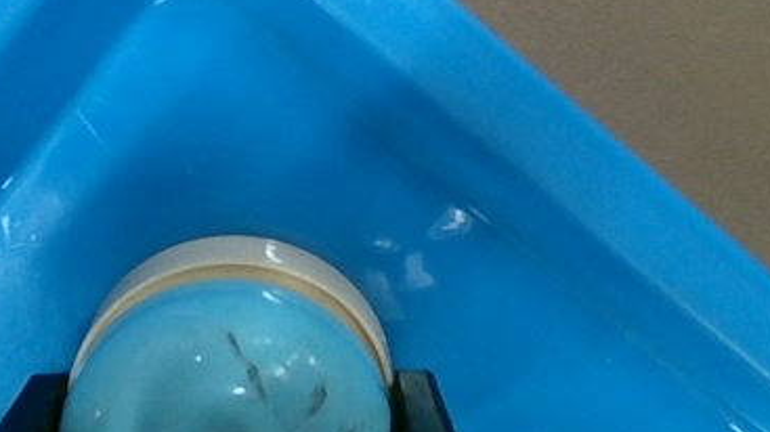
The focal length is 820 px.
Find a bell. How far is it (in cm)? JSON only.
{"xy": [229, 391], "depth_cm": 12.4}
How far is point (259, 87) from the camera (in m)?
0.151
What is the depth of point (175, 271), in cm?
14.3
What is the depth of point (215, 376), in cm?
12.5
